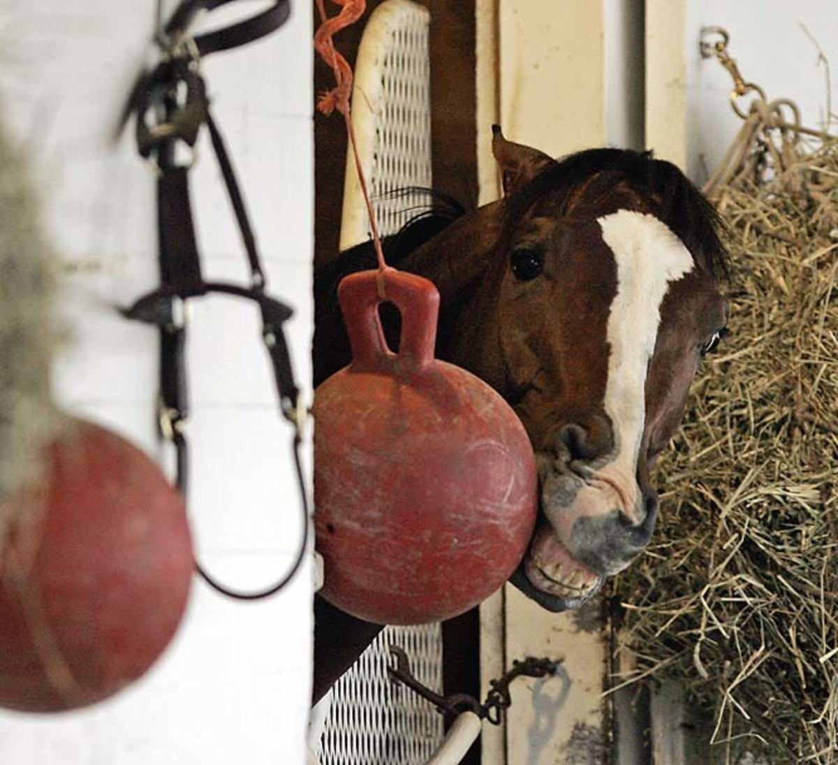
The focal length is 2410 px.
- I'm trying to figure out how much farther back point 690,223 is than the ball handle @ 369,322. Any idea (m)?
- 0.50 m behind.
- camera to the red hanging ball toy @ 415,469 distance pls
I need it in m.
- Looks like 2.34 m.
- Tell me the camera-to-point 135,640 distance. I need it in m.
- Roughly 1.82 m.
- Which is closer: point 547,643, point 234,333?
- It's point 234,333.
